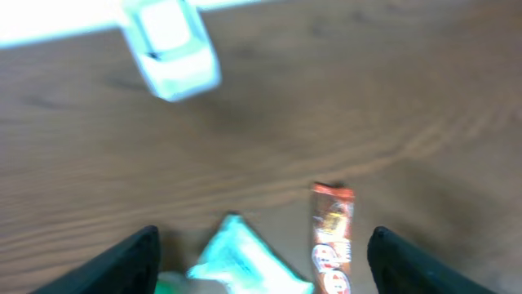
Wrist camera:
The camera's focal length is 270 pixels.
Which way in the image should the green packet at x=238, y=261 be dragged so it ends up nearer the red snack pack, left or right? Right
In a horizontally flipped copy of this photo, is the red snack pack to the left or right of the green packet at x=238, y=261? Left
